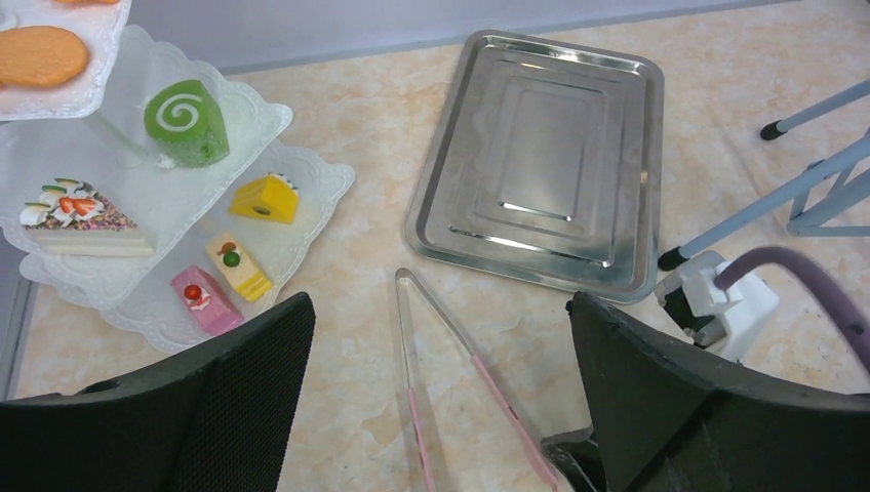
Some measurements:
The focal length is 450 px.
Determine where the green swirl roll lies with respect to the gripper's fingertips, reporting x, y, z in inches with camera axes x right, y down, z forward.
(-7.4, -4.1, 6.8)
